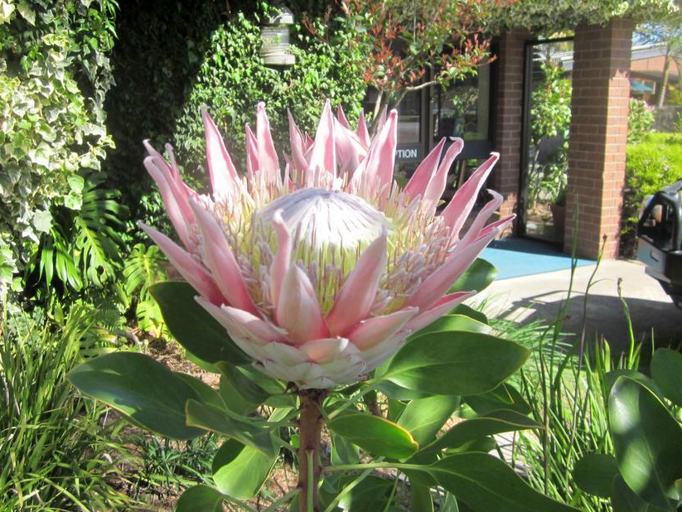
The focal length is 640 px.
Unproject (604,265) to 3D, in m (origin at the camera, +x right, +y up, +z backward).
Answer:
(3.23, -0.11, -7.97)

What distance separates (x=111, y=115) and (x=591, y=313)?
187 inches

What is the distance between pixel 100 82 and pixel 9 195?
3.25 ft

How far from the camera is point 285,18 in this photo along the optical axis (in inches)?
214

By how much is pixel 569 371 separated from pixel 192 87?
139 inches

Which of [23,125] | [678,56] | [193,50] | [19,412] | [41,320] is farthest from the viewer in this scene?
[678,56]

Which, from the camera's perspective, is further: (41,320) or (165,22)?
(165,22)

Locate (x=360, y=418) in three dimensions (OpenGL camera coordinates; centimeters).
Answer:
(2, -16, -63)

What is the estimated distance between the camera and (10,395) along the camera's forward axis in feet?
8.24

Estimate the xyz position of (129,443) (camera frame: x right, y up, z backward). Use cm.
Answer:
(-91, -81, -278)

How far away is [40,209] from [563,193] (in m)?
7.03

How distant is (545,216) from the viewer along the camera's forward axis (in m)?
9.20

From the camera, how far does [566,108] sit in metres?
9.04

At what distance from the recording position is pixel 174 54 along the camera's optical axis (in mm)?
5137

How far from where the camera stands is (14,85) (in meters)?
3.34

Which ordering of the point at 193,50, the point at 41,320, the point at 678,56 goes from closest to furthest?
the point at 41,320 → the point at 193,50 → the point at 678,56

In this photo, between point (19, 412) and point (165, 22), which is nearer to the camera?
point (19, 412)

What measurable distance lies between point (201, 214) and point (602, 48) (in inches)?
317

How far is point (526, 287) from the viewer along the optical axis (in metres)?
6.95

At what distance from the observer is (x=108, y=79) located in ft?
13.3

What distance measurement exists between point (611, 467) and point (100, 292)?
14.2 ft

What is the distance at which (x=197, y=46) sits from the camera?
16.6 ft

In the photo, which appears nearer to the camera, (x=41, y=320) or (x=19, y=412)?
(x=19, y=412)
